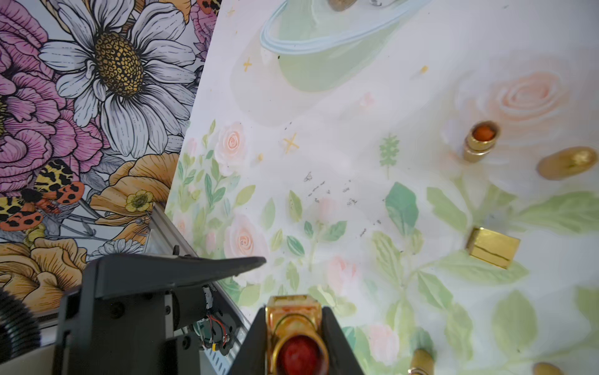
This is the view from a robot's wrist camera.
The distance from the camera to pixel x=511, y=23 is 187 millimetres.
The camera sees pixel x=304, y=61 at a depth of 318 millimetres.
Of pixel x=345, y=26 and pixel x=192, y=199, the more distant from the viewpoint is pixel x=192, y=199.
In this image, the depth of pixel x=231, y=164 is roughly 402 millimetres.
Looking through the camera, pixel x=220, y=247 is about 405 millimetres away.
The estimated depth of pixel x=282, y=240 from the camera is 319 millimetres.
